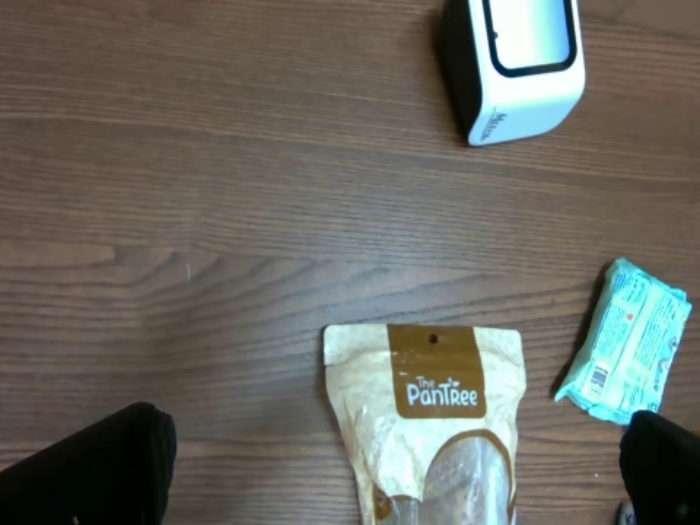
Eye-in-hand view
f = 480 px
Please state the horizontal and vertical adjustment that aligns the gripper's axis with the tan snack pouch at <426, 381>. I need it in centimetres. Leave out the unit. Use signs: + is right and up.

[2.2, -13.7]

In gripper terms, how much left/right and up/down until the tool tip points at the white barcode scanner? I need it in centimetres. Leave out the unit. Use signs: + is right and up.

[8.2, 6.2]

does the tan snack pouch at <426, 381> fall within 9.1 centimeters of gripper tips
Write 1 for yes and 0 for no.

0

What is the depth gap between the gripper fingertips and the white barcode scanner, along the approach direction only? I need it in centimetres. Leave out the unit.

29.4

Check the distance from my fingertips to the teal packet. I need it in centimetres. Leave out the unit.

31.9

